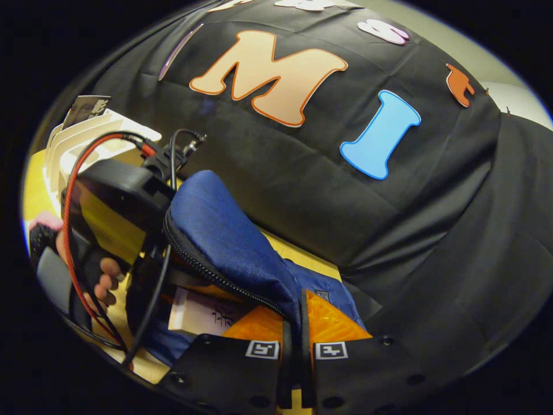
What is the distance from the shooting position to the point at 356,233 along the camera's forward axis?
0.52 meters

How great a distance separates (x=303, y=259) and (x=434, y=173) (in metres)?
0.53

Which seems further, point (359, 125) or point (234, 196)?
point (234, 196)

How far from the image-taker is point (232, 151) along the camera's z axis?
500 mm

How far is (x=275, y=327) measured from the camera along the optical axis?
8.3 centimetres

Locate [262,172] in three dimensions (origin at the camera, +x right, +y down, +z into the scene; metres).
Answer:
(-0.041, -0.110, 0.508)

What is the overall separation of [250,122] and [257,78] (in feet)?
0.51

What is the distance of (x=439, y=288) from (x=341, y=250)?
1.424 feet

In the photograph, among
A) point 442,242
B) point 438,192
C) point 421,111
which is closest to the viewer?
point 421,111

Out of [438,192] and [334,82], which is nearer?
[334,82]

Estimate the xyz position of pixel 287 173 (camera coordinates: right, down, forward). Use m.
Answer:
(0.028, -0.106, 0.496)

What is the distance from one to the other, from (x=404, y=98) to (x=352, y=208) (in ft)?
1.42

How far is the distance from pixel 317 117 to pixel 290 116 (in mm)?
71

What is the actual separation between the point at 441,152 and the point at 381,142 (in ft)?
0.80

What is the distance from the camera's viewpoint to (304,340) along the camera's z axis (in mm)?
70

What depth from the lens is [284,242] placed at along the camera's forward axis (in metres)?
0.58

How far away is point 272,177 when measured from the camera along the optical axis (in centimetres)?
50.8

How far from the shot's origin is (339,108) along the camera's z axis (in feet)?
1.33

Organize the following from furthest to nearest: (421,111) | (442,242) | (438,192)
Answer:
(442,242), (438,192), (421,111)

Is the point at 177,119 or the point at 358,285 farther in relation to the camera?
the point at 358,285

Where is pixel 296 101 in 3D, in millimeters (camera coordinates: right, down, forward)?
(44, -319, 415)

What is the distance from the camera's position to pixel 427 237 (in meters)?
0.49

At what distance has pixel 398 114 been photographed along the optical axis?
38.0cm
